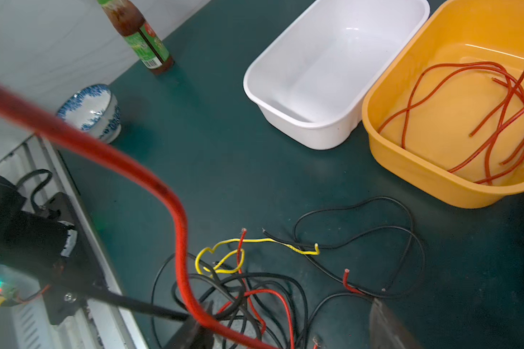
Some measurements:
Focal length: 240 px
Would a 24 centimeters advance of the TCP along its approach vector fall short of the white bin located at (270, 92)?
Yep
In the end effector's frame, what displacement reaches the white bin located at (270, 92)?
26 millimeters to the left, 29 millimeters up, 326 millimeters forward
